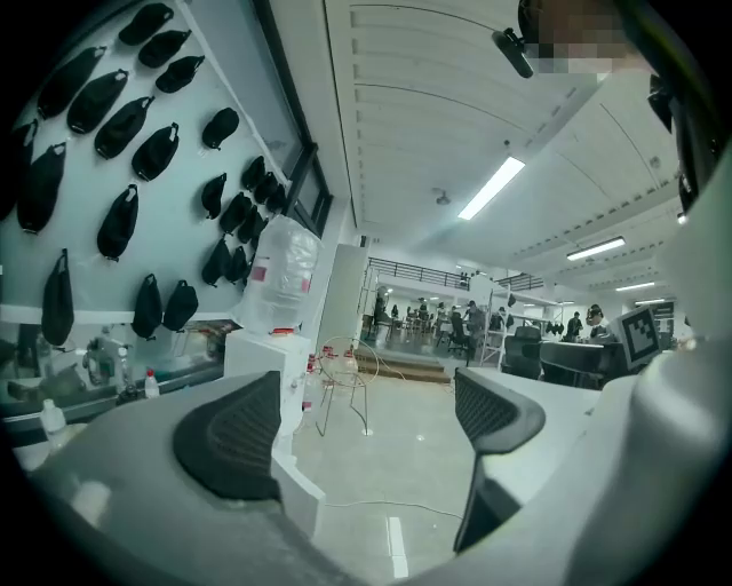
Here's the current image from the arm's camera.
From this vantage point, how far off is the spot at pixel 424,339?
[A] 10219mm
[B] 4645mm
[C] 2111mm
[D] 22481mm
B
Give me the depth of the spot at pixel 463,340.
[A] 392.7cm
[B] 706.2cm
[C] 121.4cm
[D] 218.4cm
A
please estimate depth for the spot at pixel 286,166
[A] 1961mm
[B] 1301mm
B
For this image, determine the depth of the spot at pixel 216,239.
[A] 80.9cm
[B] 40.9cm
A
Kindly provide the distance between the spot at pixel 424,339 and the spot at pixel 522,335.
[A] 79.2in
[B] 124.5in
B
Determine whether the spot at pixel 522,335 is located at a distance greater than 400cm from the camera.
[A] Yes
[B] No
B
